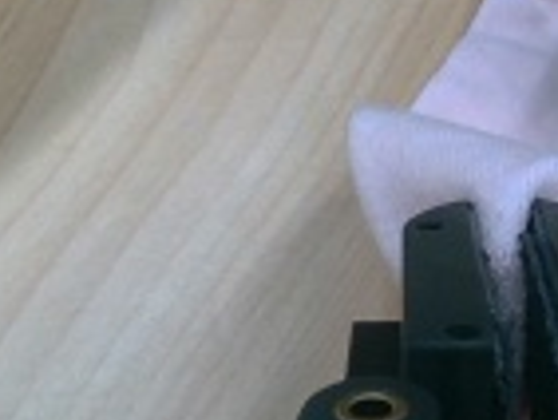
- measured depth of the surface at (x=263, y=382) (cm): 15.0
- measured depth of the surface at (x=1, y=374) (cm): 15.4
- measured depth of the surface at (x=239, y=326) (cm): 15.6
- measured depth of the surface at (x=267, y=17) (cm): 20.1
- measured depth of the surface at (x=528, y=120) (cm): 18.1
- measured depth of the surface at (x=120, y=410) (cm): 14.8
